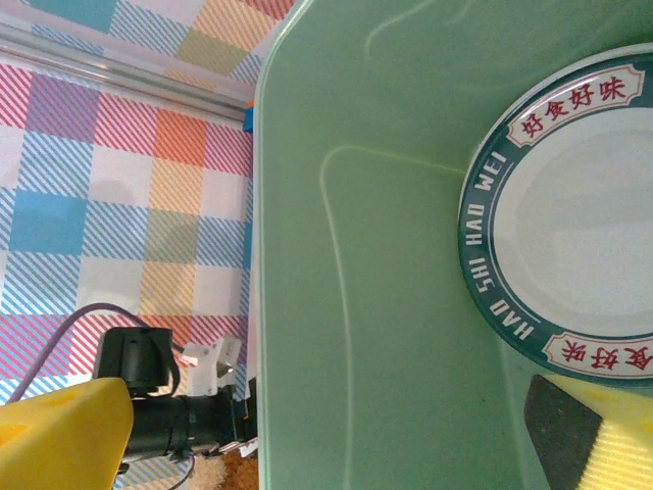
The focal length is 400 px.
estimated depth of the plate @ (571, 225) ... 25.0 centimetres
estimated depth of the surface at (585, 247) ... 24.5 centimetres
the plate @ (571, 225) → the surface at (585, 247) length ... 1.6 centimetres
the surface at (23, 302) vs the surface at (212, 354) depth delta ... 7.5 centimetres
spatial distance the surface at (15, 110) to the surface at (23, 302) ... 27.2 centimetres
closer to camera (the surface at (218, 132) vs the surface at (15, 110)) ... the surface at (15, 110)
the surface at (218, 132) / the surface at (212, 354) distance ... 43.4 centimetres
